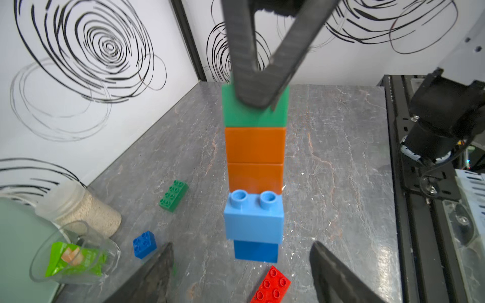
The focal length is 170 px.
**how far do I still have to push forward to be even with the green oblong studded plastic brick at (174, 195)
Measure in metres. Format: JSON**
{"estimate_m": 0.237}

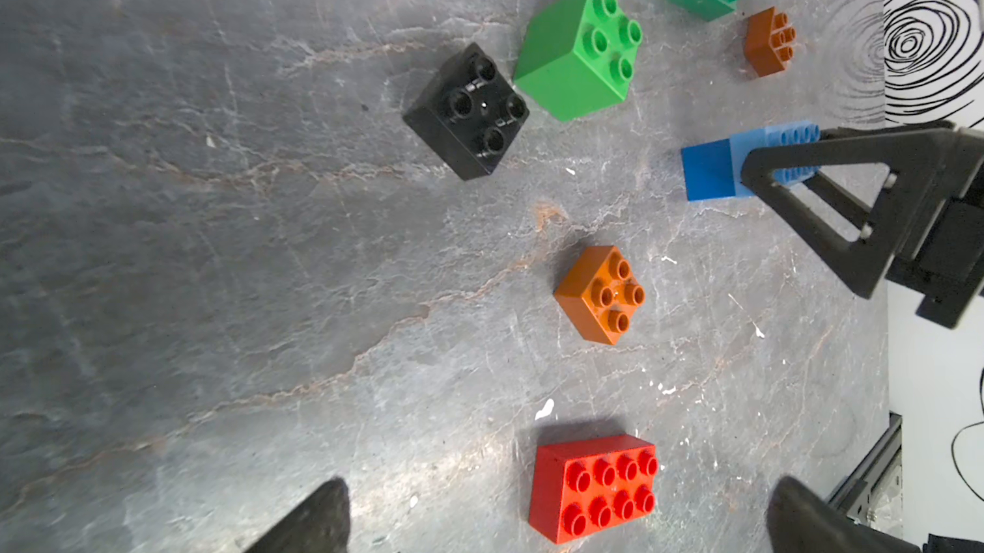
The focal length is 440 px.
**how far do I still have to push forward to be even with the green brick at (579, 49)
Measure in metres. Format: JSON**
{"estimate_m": 0.113}

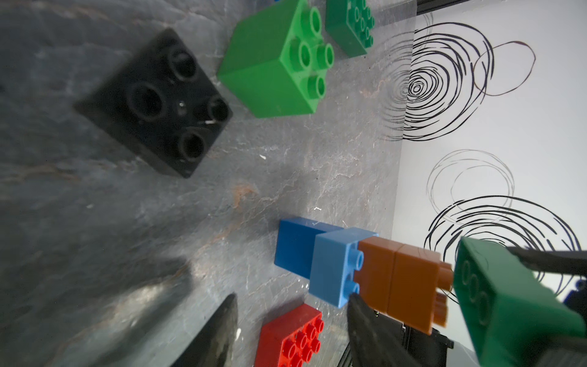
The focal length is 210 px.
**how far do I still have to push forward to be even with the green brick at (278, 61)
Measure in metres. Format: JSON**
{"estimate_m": 0.027}

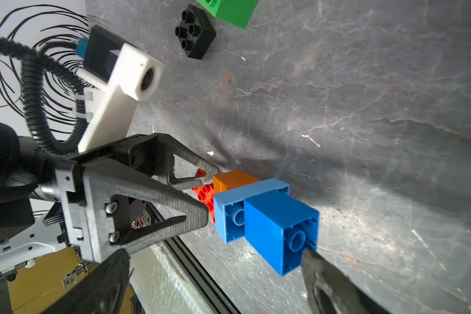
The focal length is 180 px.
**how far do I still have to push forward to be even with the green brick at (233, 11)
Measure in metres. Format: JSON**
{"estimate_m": 0.107}

